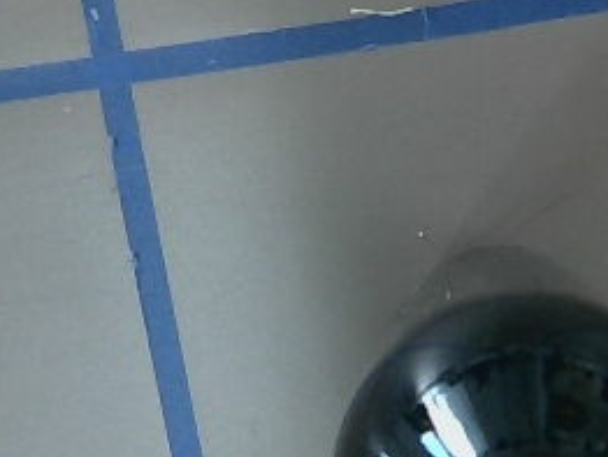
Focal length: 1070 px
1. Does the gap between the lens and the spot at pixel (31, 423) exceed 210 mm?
yes
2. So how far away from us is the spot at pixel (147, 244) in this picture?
35.4 cm
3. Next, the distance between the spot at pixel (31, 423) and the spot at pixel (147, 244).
7.3 cm
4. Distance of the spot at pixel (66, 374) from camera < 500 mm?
yes
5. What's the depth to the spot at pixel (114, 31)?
34.2 cm
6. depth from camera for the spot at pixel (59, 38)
34.5 cm
